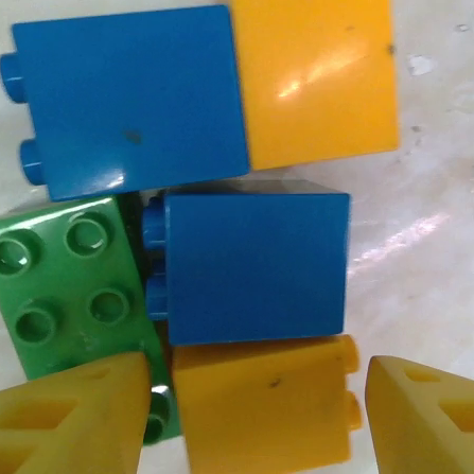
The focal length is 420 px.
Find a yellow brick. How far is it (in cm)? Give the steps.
Location: (312, 23)
Endpoints: (239, 67), (392, 55)
Span in the image = √((392 − 239)² + (67 − 55)²) = 153 px
Actual span ≈ 3.1 cm
Distance from the camera = focal length × actual span ÷ span in the image = 420 × 3.1 ÷ 153 = 8.5 cm
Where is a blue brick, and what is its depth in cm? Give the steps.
Location: (133, 97)
Endpoints: (31, 113), (237, 87)
Span in the image = √((237 − 31)² + (113 − 87)²) = 208 px
Actual span ≈ 3.8 cm
Distance from the camera = focal length × actual span ÷ span in the image = 420 × 3.8 ÷ 208 = 7.7 cm
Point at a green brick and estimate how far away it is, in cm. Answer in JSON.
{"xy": [60, 264], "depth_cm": 9.1}
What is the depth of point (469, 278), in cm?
13.2
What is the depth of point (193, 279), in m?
0.085
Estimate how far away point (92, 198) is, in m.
0.089
